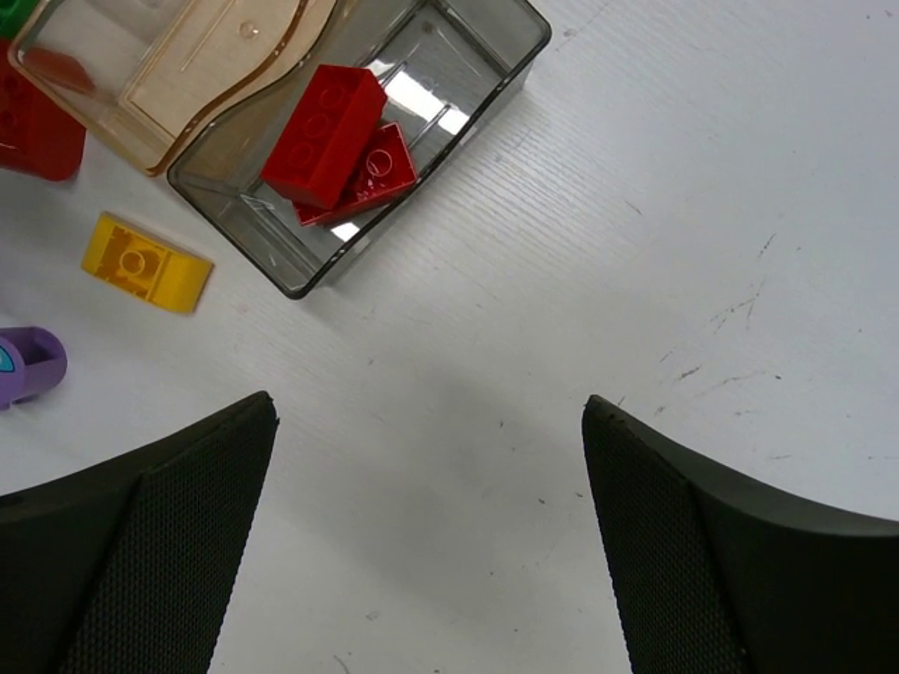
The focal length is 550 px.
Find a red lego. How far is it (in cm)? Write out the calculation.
Location: (323, 141)
Edges: (292, 199), (361, 69)
Size in the image = √((361 - 292)² + (199 - 69)²) = 147 px
Physical size ≈ 6.7 cm
Depth = focal length × physical size / size in the image = 550 × 6.7 / 147 = 25.1 cm
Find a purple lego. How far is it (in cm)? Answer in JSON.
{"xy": [33, 354], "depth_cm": 29.8}
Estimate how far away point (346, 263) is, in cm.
30.3
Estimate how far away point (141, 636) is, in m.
0.09
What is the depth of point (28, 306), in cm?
31.1
